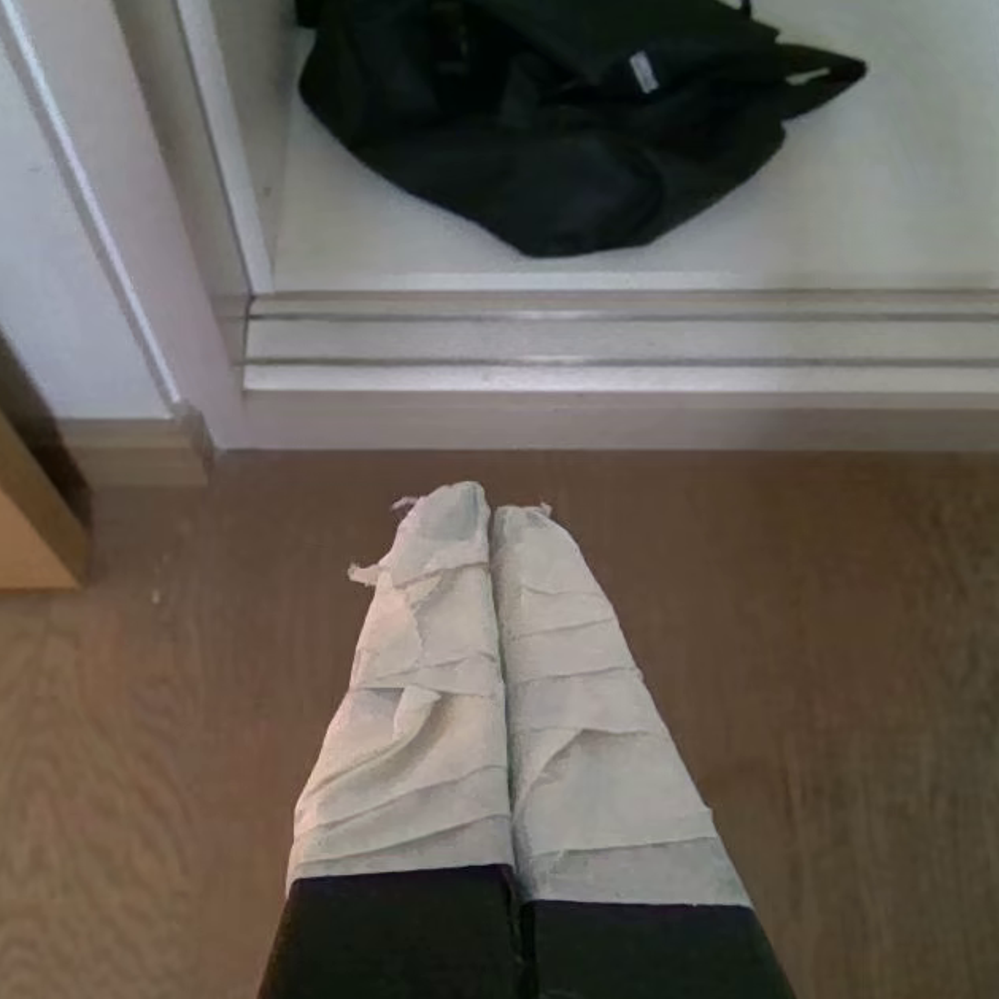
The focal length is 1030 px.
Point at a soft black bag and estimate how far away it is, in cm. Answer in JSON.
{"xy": [566, 108], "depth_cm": 70.1}
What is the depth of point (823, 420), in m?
0.749
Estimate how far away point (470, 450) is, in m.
0.791
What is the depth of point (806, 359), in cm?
73.3
